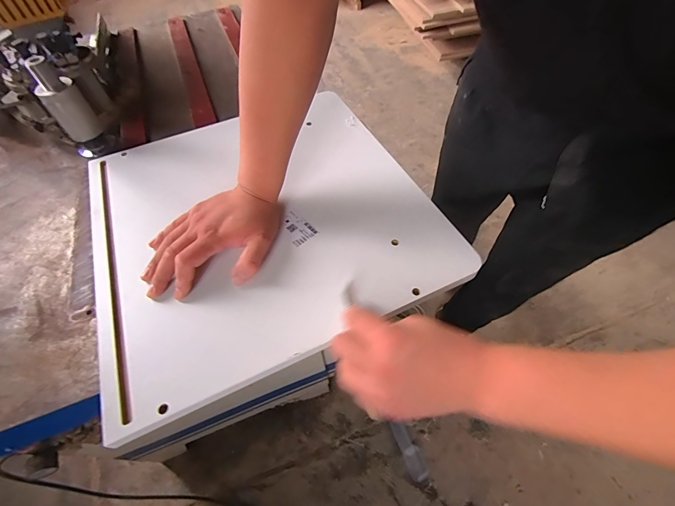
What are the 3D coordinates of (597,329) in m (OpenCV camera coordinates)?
(0.896, 0.264, 1.171)

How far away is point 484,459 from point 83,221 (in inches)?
45.49

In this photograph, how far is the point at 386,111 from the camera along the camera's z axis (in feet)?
6.64

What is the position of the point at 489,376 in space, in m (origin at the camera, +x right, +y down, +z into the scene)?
(0.124, 0.101, 0.277)

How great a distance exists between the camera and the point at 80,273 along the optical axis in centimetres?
45.7

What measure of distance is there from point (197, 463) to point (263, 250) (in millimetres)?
955

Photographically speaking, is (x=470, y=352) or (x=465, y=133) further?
(x=465, y=133)

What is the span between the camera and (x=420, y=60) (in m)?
2.22

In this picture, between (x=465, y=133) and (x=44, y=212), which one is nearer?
(x=44, y=212)

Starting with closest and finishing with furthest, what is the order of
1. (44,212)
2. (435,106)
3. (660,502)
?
1. (44,212)
2. (660,502)
3. (435,106)

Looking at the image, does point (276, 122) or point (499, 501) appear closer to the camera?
point (276, 122)

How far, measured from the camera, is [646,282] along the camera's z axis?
1248 mm

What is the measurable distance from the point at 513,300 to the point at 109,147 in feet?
2.93

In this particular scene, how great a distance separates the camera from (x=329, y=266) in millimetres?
422

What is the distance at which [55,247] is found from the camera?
1.587ft

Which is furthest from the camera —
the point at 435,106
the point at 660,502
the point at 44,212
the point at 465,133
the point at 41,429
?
the point at 435,106

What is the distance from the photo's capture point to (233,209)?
0.41 m

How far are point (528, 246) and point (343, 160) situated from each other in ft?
1.16

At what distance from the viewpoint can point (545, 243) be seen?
1.876ft

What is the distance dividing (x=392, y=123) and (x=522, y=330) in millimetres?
1332

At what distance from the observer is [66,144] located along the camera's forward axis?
2.060 ft

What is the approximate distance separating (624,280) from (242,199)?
1470mm

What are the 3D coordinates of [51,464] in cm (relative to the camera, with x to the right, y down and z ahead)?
(-44.3, 32.8, 52.7)
